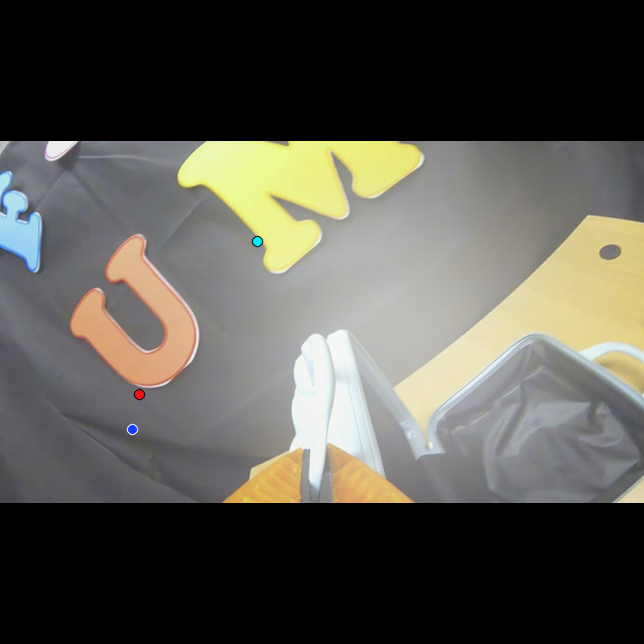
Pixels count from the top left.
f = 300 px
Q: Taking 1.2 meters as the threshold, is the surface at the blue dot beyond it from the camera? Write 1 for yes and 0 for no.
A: 0
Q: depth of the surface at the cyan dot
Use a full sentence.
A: The camera sees the surface at the cyan dot at a depth of 0.454 meters.
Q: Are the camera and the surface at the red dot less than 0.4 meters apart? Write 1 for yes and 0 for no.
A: 0
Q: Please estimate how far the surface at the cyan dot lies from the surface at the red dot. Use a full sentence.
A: The Euclidean distance from the surface at the cyan dot to the surface at the red dot measures 0.464 meters.
